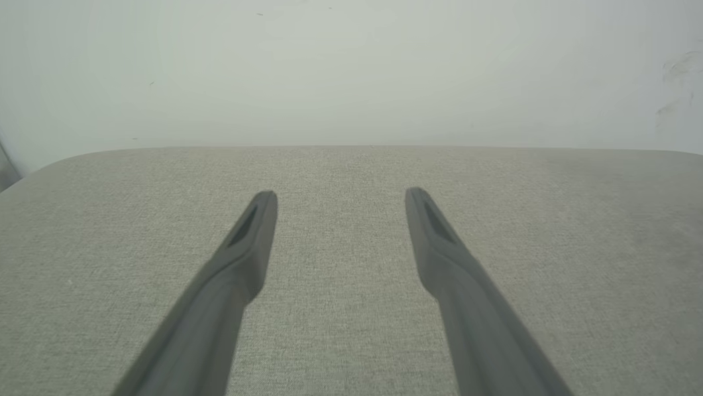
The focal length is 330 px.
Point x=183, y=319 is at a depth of 6 cm.
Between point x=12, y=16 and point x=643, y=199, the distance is 99 cm.
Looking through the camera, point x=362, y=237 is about 30 cm away.
